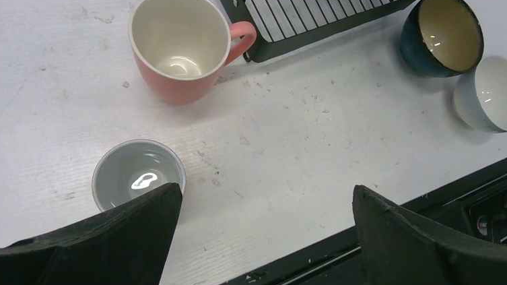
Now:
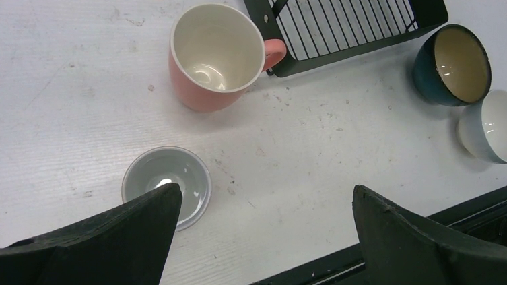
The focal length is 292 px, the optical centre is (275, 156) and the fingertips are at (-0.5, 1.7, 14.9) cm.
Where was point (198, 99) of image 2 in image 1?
[169, 90]
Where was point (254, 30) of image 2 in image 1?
[216, 13]
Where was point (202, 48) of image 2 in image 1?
[168, 39]
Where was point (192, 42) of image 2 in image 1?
[156, 34]
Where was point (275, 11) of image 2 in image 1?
out of view
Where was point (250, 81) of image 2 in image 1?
[217, 65]
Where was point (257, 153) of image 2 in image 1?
[241, 142]
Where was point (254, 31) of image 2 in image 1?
[216, 14]
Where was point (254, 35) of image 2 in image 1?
[217, 18]
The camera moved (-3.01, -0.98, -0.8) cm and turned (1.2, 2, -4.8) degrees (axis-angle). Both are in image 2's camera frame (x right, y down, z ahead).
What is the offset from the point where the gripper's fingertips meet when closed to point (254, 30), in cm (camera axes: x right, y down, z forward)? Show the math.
Match in image 1: (216, 13)
Lens distortion: small
Without the rotation = (216, 13) rotated by (-1.2, -2, 4.8) degrees = (218, 15)
Disparity in x = 218 − 254 = -36 px
Pixels from centre = 218 − 275 = -57 px
Depth = (focal length × move right − pixels from centre × move ahead) / disparity = (292 × (-3.01) − (-57) × (-0.8)) / (-36) = (-878.92 − 45.6) / (-36) = -924.52 / (-36) = 25.7 cm
Right of the camera = (x − centre x) × depth / focal length = (254 − 275) × 25.7 / 292 = -1.8 cm
Down from the camera = (y − centre y) × depth / focal length = (30 − 156) × 25.7 / 292 = -11.1 cm
From the fingertips = (right, down, depth) − fingertips = (-1.8, -11.1, 25.7) − (-0.5, 1.7, 14.9) = (-1.3, -12.8, 10.8) cm
If I closed now, would that point be between the fingertips? no
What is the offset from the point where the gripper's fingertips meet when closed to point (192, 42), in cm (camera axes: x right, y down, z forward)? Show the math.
Match in image 1: (156, 34)
Lens distortion: small
Without the rotation = (156, 34) rotated by (-1.2, -2, 4.8) degrees = (156, 29)
Disparity in x = 156 − 192 = -36 px
Pixels from centre = 156 − 275 = -119 px
Depth = (focal length × move right − pixels from centre × move ahead) / disparity = (292 × (-3.01) − (-119) × (-0.8)) / (-36) = (-878.92 − 95.2) / (-36) = -974.12 / (-36) = 27.1 cm
Right of the camera = (x − centre x) × depth / focal length = (192 − 275) × 27.1 / 292 = -7.7 cm
Down from the camera = (y − centre y) × depth / focal length = (42 − 156) × 27.1 / 292 = -10.6 cm
From the fingertips = (right, down, depth) − fingertips = (-7.7, -10.6, 27.1) − (-0.5, 1.7, 14.9) = (-7.2, -12.3, 12.2) cm
If I closed now, would that point be between the fingertips? no
